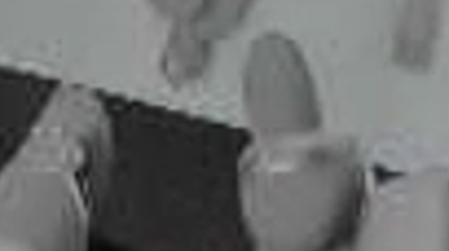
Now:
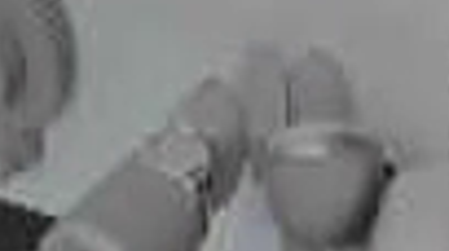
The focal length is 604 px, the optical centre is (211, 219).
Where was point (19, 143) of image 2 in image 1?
[198, 51]
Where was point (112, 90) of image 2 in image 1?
[285, 13]
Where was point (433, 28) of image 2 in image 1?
out of view
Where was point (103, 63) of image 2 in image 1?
out of view
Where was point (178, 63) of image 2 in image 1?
out of view
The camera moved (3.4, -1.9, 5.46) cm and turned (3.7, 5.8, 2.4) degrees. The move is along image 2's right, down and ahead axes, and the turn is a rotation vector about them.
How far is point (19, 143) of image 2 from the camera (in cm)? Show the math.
Same point in image 1: (198, 51)
Lens distortion: too large to triangulate
Depth ~ 21.3 cm
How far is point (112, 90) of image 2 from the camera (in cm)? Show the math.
Same point in image 1: (285, 13)
Lens distortion: too large to triangulate
Depth ~ 18.8 cm
